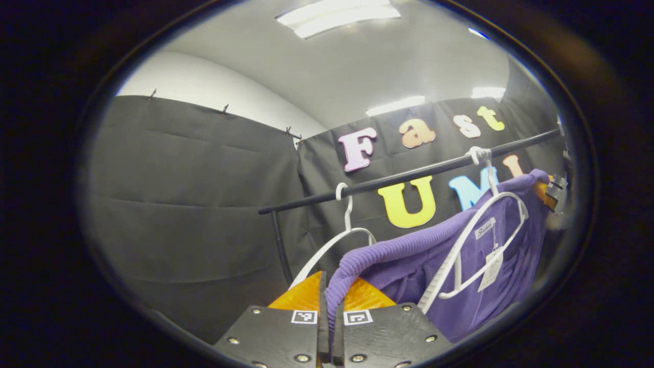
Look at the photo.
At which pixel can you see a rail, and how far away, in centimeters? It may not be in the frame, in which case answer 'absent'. [409, 176], 26.1 cm
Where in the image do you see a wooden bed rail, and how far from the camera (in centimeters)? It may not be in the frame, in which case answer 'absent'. absent
